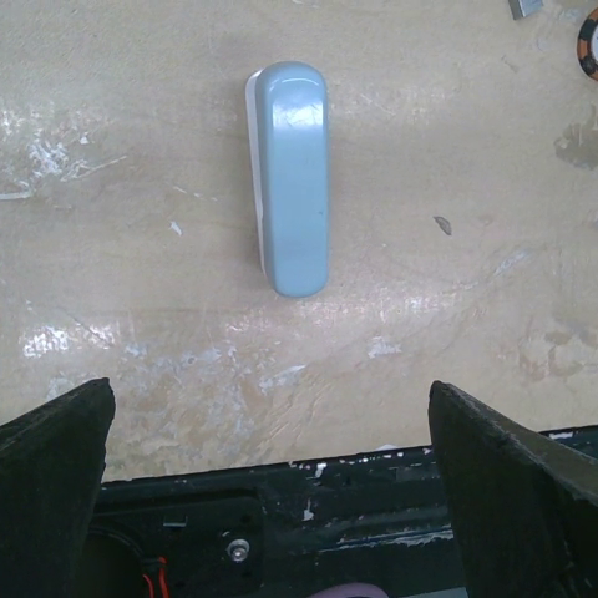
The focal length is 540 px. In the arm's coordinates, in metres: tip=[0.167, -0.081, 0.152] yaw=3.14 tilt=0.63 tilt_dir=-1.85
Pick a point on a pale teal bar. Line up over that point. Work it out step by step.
Pale teal bar: pixel (292, 173)
Going straight down, the gripper lands at: (228, 284)
Gap right in the picture ~ 0.024 m
Gap up in the picture ~ 0.058 m
Picture right, in the arm's axes = (cos(yaw), sin(yaw)) = (cos(3.14), sin(3.14)) = (-1.000, 0.002)
Picture up, in the arm's axes = (-sin(yaw), cos(yaw)) = (-0.002, -1.000)
Move = gap right * picture right + gap up * picture up = 0.024 * (-1.000, 0.002) + 0.058 * (-0.002, -1.000) = (-0.024, -0.058) m
Goal = tip + move = (0.167, -0.081) + (-0.024, -0.058) = (0.143, -0.139) m
Length of the move = sqrt((-0.024)**2 + (-0.058)**2) = 0.063 m
Lined up before the move (within 0.02 m)? 0.063 >= 0.02, so no
